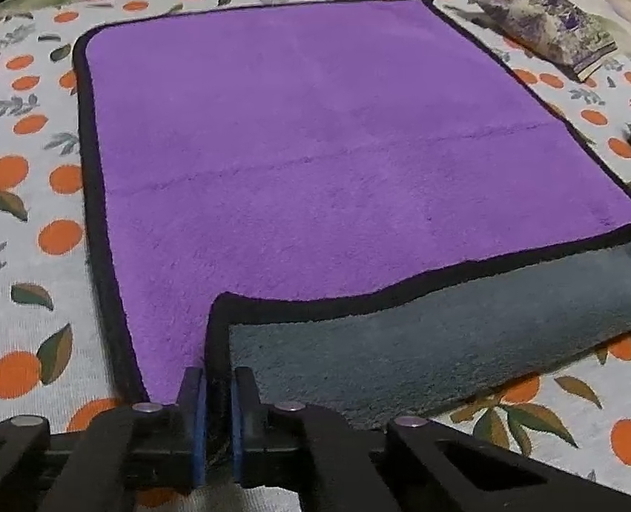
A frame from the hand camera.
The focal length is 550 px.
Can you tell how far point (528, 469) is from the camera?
approximately 3.1 in
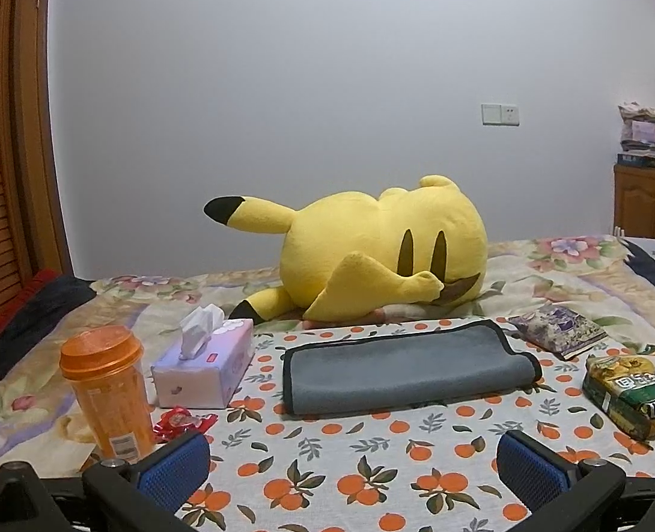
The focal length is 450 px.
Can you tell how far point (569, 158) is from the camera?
approximately 70.4 in
